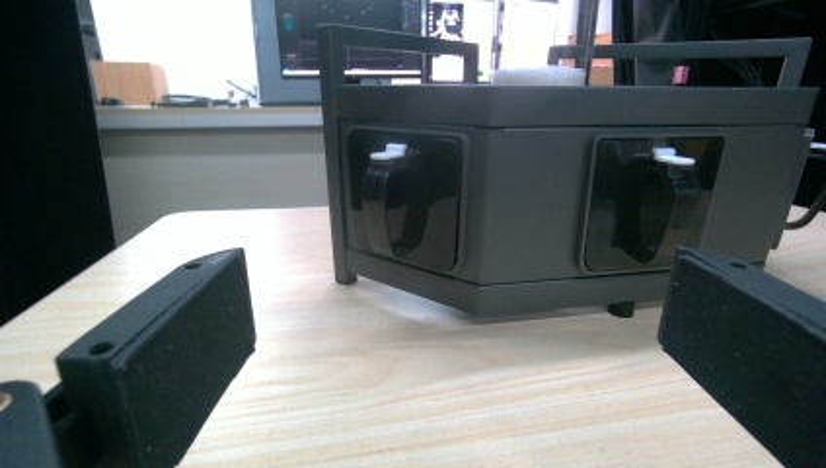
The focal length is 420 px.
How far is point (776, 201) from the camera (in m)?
0.23
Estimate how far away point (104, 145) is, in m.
1.40
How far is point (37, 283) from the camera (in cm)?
112.4
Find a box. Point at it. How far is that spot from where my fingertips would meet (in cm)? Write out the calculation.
Where the fingertips would meet: pixel (451, 259), depth ≈ 11.2 cm
Box: pixel (573, 205), depth ≈ 19.8 cm
Ahead = object depth − fingertip depth = 19.8 − 11.2 = 8.6 cm
Right of the fingertips ≈ 6.6 cm
Down from the fingertips ≈ -2.0 cm
Total distance = √(ahead² + right² + down²) = √(8.6² + 6.6² + (-2.0)²) = 11.0 cm
